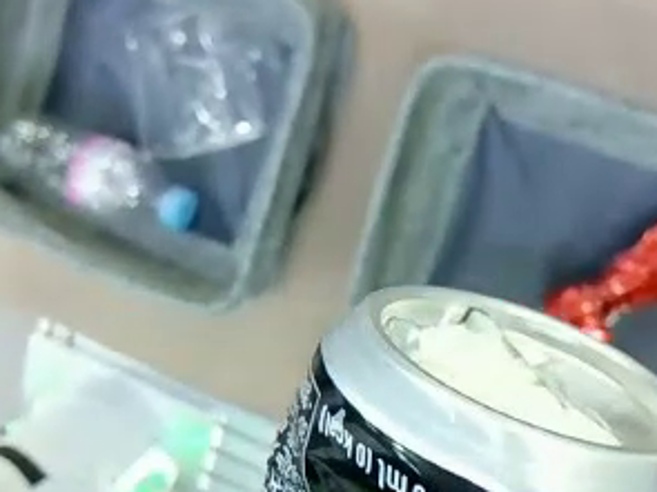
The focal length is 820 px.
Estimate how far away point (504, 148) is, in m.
0.53
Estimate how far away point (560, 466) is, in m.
0.09
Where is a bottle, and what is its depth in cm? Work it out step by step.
Pixel: (103, 176)
Endpoints: (80, 209), (114, 139)
Size in the image = sqrt((114 - 80)^2 + (209 - 139)^2) = 78 px
True size: about 5.9 cm
Depth = focal length * true size / size in the image = 820 * 5.9 / 78 = 62.0 cm
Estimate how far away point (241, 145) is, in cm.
59.2
